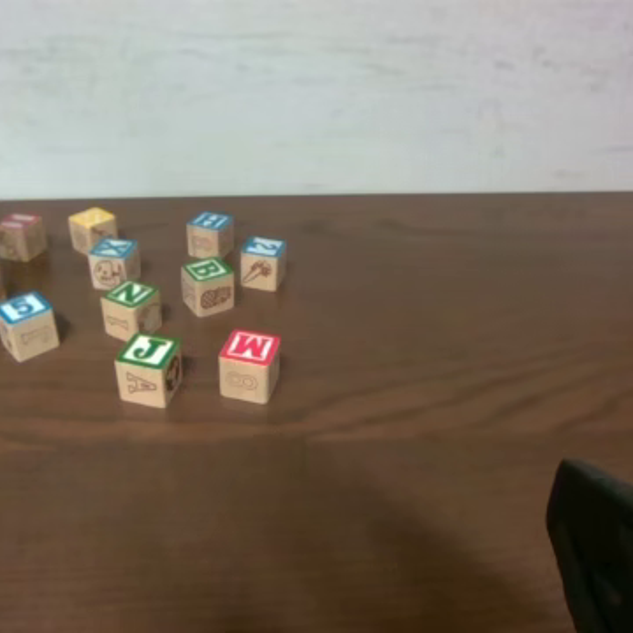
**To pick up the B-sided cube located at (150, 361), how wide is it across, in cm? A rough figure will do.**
4 cm

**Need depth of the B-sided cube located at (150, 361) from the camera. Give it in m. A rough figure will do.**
0.33 m

